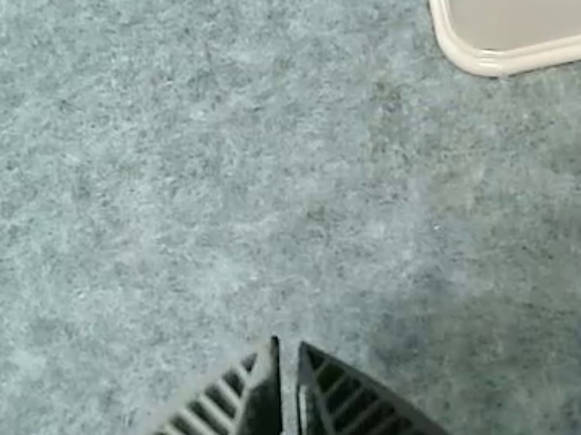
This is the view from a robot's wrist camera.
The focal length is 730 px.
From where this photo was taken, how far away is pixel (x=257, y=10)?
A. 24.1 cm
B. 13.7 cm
A
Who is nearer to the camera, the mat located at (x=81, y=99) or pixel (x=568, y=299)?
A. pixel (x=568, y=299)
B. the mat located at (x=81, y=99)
A
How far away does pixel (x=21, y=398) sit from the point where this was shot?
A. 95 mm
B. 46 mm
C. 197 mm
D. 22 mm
C
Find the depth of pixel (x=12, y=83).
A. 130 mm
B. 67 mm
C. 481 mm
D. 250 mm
D
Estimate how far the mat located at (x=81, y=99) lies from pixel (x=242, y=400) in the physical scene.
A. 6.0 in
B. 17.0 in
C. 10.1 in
A
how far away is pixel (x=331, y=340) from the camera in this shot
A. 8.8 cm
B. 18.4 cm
B
